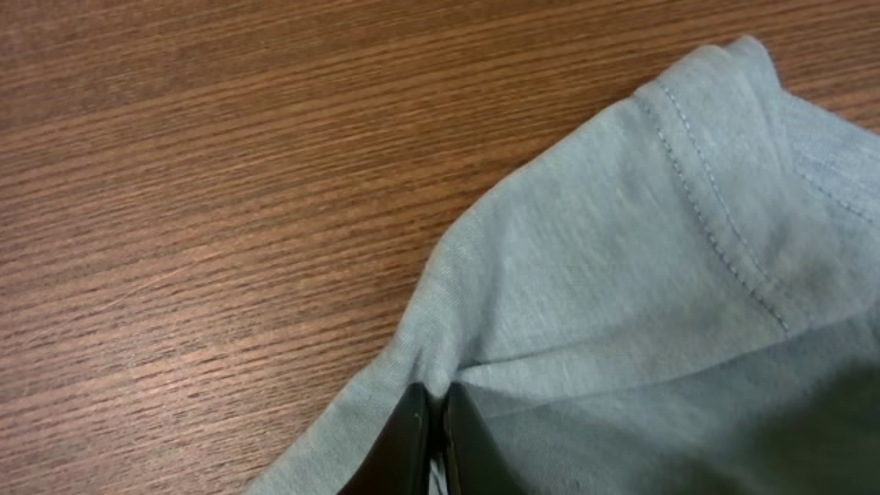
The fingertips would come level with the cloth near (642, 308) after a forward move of 1.8 centimeters.
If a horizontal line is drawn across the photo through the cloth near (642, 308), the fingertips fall below it.
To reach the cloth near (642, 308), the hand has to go right.
